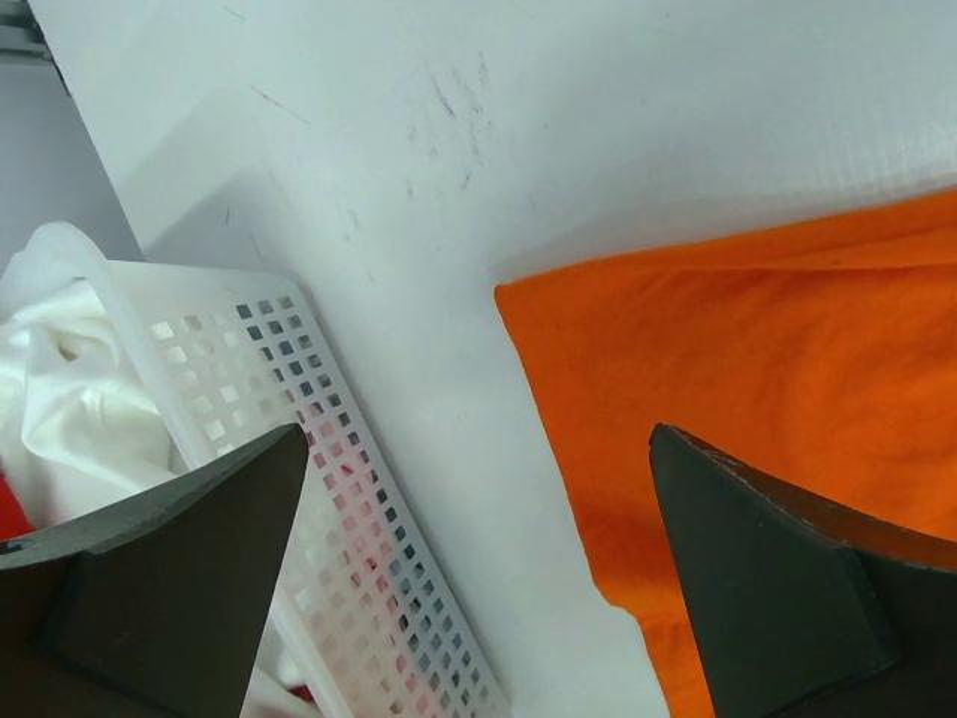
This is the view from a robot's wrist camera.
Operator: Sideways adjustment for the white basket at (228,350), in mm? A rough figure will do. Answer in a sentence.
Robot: To line the gripper up with the white basket at (228,350), it needs to move 103 mm to the left.
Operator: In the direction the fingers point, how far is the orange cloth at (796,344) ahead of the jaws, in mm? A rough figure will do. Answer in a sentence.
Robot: Counting only the direction the gripper points, the orange cloth at (796,344) is ahead of the jaw tips by 38 mm.
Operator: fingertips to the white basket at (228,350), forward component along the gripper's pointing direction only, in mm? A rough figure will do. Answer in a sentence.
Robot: To be level with the white basket at (228,350), the gripper must still advance 76 mm.
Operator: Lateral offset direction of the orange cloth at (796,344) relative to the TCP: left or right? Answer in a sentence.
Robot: With respect to the fingers, the orange cloth at (796,344) is located on the right.
